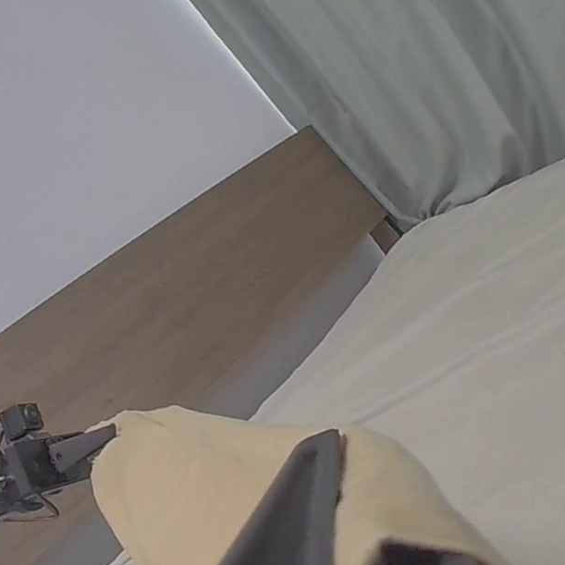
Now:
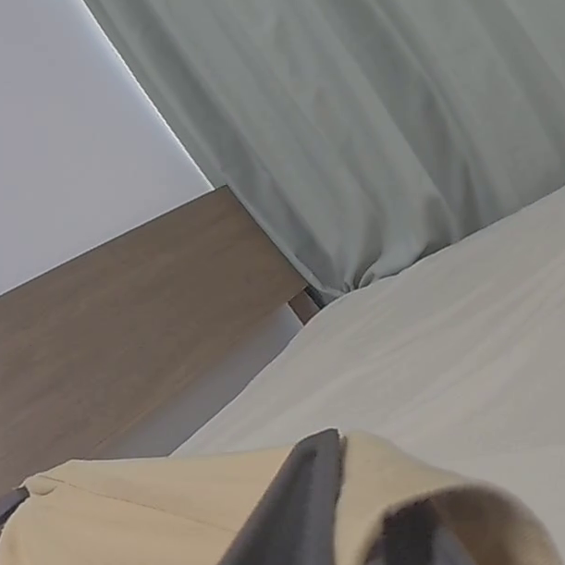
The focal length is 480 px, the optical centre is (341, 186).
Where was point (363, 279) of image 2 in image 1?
[440, 207]
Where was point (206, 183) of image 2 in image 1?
[288, 125]
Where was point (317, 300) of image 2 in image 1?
[397, 227]
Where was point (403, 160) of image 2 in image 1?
[482, 103]
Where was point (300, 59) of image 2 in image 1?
[385, 12]
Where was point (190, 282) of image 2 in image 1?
[290, 216]
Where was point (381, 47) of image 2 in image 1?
[462, 3]
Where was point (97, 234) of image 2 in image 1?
[201, 178]
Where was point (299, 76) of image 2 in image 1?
[383, 27]
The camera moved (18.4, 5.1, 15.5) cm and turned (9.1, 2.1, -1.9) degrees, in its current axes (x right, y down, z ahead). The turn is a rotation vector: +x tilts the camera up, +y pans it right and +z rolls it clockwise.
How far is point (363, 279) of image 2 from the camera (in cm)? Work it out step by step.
In image 1: (440, 207)
Lens distortion: small
Without the rotation = (440, 207) rotated by (-9.1, -2.1, 1.9) degrees = (422, 287)
Disparity in x = 422 - 363 = 59 px
Pixels from centre = 422 - 341 = 81 px
Depth = (focal length · move right - pixels from centre · move ahead) / disparity = (480 · 18.4 - 81 · 15.5) / 59 = (8832 - 1255.5) / 59 = 7576.5 / 59 = 128.4 cm
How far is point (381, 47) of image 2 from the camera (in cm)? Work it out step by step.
In image 1: (462, 3)
Lens distortion: too large to triangulate
Estimated depth ≈ 106.4 cm
